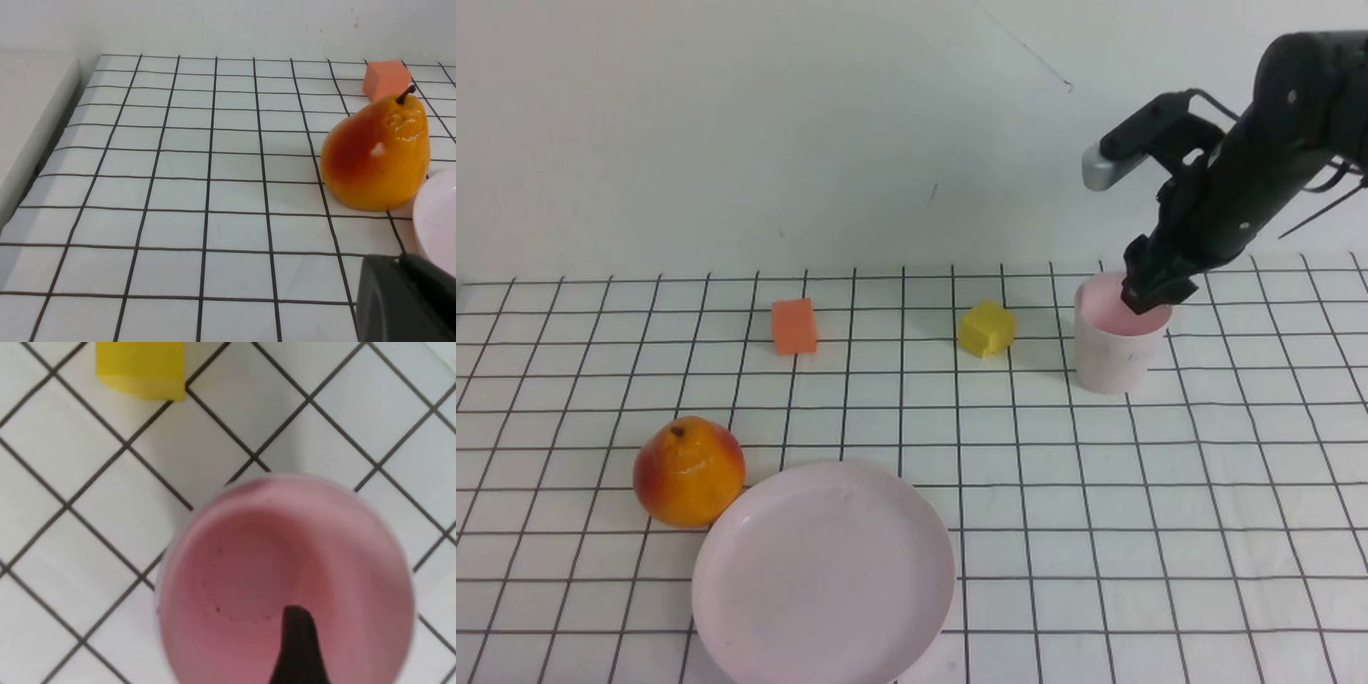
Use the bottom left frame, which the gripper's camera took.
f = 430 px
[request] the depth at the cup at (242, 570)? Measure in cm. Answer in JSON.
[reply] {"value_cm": 24.5}
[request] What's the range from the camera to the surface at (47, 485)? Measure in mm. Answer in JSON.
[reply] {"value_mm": 245}
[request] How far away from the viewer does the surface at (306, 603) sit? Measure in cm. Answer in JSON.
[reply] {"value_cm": 23.4}
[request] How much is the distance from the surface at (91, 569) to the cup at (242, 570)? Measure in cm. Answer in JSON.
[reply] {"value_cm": 8.7}
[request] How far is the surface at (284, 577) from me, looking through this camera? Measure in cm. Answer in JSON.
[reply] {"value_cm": 24.5}
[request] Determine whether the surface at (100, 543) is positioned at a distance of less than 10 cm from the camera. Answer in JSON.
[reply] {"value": false}
